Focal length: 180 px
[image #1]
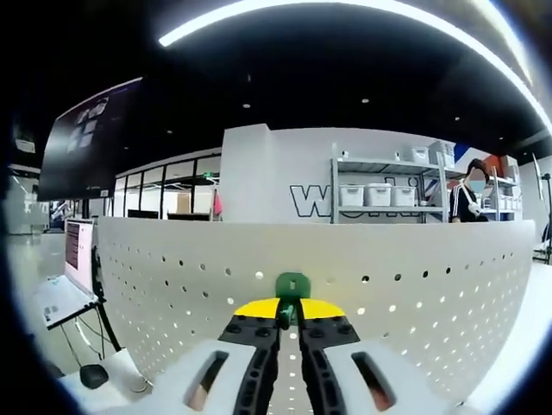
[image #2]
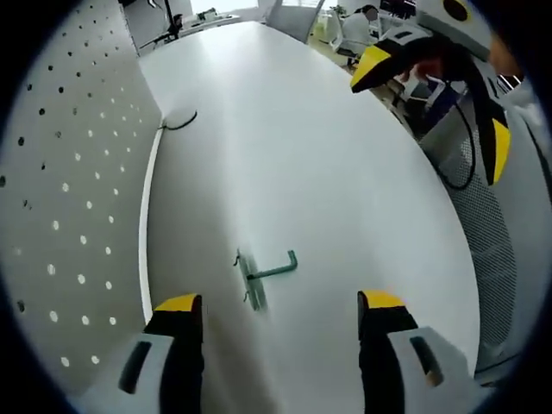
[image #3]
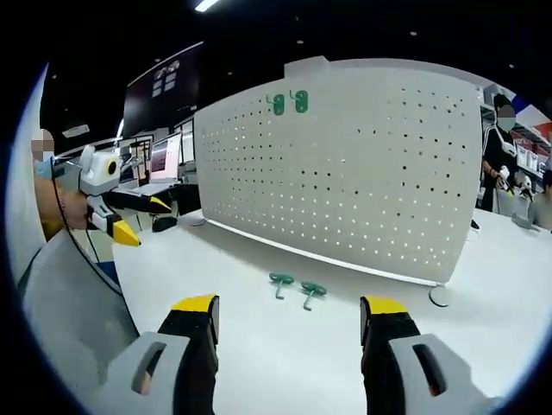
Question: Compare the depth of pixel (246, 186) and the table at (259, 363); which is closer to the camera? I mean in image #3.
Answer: The table at (259, 363)

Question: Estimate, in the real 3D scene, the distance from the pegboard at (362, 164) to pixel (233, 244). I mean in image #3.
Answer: 0.35 meters

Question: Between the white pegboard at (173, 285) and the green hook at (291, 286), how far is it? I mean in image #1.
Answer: 0.12 meters

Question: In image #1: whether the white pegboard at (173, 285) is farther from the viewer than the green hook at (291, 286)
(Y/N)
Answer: Y

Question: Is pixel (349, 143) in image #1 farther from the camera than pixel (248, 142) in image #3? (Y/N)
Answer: Y

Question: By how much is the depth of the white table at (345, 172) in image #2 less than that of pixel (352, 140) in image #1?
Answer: 2.33 meters

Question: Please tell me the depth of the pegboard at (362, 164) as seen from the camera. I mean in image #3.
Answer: 0.27 meters

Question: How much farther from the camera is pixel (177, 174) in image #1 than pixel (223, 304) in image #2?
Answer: 3.34 meters

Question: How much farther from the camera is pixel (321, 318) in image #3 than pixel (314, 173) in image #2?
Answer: 0.06 meters

